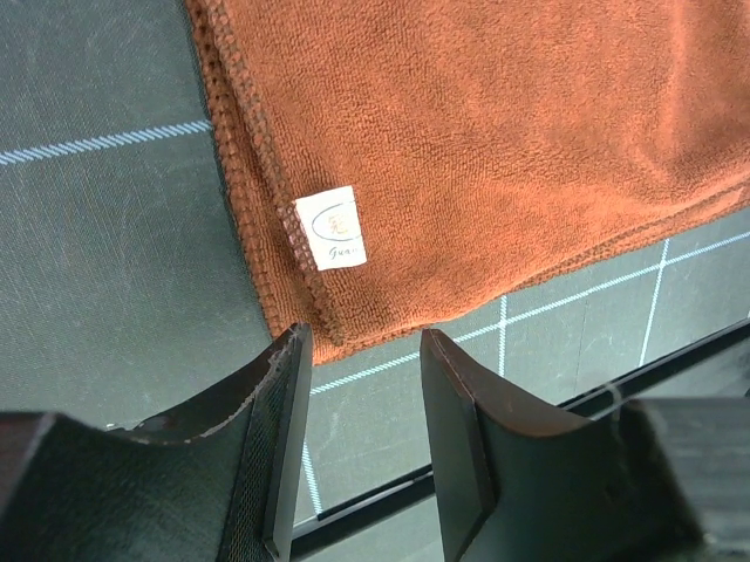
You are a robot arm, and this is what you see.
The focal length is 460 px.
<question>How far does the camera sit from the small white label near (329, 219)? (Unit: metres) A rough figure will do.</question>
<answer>The camera is 0.15 metres from the small white label near (329, 219).</answer>
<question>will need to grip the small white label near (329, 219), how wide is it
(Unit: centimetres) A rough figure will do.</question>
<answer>roughly 2 centimetres</answer>
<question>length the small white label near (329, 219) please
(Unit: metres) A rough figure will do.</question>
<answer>About 0.03 metres, I think.</answer>
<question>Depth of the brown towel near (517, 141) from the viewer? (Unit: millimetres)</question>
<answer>Depth: 173 millimetres.</answer>
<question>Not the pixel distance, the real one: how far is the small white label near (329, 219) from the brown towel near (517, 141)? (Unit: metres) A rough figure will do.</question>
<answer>Around 0.08 metres.</answer>
